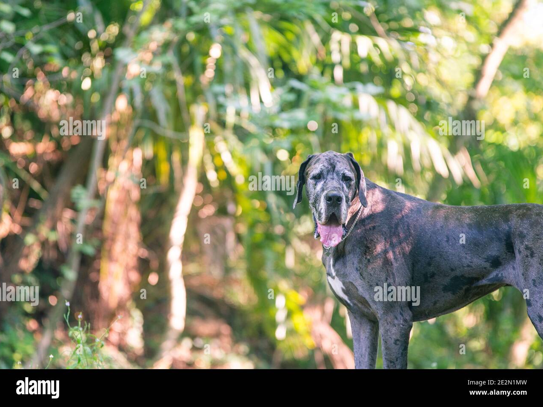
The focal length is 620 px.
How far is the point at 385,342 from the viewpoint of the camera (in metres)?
2.83

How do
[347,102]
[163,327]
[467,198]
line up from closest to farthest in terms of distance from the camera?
[347,102], [467,198], [163,327]

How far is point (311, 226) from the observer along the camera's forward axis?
7930 mm

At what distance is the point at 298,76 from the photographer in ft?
25.1

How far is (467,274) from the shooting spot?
9.48 ft

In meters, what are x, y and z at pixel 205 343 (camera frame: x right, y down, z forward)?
(-0.96, 2.04, 8.99)

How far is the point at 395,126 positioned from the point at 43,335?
4593 mm

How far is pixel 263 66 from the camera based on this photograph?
625 centimetres

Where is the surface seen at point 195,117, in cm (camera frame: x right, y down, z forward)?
(-84, -95, 680)

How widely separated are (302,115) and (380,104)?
123cm

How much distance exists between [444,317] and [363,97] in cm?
498

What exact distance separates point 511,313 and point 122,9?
271 inches

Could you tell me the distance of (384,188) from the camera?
3160 mm

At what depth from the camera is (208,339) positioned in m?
9.29

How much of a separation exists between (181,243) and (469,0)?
21.2 ft

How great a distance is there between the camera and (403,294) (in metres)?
2.85

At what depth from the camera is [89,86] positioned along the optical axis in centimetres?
685

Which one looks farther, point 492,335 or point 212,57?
point 492,335

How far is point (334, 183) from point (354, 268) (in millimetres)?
431

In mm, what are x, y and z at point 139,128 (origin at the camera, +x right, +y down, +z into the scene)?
(-1530, -870, 7172)

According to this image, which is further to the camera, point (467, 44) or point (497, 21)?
point (497, 21)

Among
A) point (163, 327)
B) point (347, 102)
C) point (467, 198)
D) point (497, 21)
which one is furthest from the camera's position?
point (497, 21)
